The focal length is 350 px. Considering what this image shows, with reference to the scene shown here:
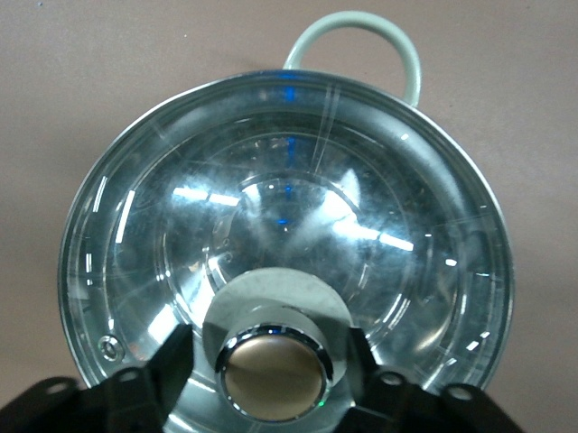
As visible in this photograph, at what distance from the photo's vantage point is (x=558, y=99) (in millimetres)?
292

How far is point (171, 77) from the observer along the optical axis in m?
0.291

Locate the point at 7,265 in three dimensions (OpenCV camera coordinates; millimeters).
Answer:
(-268, 43, 327)

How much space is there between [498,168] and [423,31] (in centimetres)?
13.3

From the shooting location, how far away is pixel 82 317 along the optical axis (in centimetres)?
20.7

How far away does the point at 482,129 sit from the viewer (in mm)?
297

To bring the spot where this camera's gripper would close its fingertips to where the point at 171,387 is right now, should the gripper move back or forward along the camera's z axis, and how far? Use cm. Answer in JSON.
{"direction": "back", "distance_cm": 3.7}

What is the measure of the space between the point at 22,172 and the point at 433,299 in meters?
0.353

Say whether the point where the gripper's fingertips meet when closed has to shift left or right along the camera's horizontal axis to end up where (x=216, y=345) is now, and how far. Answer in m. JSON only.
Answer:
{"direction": "left", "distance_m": 0.026}

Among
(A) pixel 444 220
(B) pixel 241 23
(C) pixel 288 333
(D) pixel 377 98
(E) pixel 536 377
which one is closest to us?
(C) pixel 288 333

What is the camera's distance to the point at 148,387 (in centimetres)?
10.5

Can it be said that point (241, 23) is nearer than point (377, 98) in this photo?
No

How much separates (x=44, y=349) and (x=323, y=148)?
343 millimetres

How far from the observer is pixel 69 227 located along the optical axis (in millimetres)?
197

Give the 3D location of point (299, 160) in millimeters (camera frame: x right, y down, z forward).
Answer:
(5, -36, 212)

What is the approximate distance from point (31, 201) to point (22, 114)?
0.076 m

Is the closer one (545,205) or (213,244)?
(213,244)

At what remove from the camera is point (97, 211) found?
0.654ft

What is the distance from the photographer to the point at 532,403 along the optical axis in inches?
13.72

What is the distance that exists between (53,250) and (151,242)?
6.77 inches

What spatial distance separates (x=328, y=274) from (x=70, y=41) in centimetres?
28.2

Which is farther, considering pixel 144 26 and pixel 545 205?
pixel 545 205

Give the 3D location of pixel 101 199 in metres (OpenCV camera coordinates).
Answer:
(-0.108, -0.012, 0.198)

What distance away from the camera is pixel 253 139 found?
0.204m

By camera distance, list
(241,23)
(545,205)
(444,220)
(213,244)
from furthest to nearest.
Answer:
(545,205), (241,23), (213,244), (444,220)

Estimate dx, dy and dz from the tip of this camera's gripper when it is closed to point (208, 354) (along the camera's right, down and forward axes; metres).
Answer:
(-0.031, 0.003, 0.006)

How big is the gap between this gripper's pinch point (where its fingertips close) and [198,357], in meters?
0.064
